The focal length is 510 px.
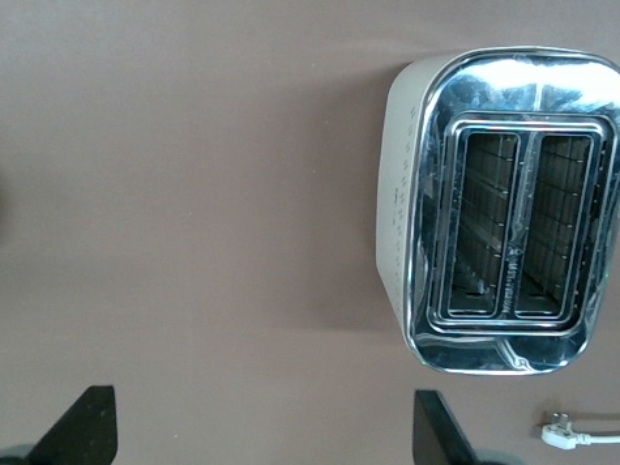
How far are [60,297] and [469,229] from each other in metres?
0.446

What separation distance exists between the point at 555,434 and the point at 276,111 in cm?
50.7

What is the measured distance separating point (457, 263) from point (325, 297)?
0.179m

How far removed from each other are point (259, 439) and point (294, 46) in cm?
46.3

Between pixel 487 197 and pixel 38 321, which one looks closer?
pixel 487 197

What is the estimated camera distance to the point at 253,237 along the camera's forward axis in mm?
553

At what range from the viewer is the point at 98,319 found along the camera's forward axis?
57.7 centimetres

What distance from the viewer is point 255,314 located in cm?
58.0

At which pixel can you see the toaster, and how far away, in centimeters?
(507, 226), 37.9 centimeters

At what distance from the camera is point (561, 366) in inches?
15.85

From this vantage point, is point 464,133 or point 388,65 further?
point 388,65

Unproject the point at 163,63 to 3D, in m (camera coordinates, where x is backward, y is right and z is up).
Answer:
(-0.499, -0.147, 0.170)

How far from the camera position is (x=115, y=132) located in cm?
51.8

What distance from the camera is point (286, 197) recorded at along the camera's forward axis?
0.542 m

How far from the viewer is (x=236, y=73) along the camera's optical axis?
50.3 cm

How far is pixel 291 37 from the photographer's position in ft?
1.622

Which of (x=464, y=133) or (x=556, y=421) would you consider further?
(x=556, y=421)

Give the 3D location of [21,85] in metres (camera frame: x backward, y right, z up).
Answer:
(-0.502, -0.294, 0.150)
